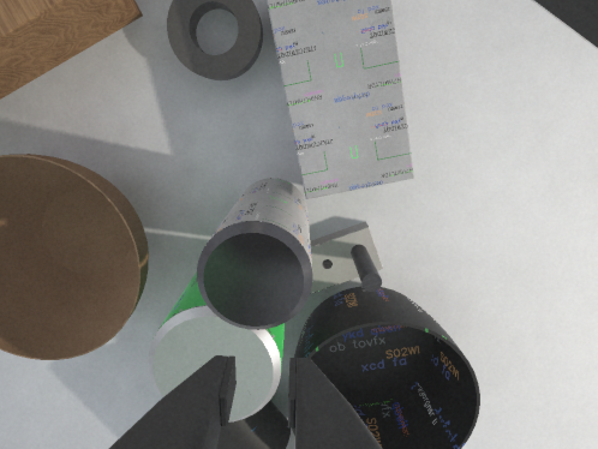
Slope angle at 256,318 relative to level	0 degrees
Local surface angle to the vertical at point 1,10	90 degrees
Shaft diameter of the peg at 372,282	12 millimetres
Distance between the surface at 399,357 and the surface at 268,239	216 millimetres
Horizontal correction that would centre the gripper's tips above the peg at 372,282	59 millimetres
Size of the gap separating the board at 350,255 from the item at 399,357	10 millimetres
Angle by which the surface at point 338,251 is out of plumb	90 degrees
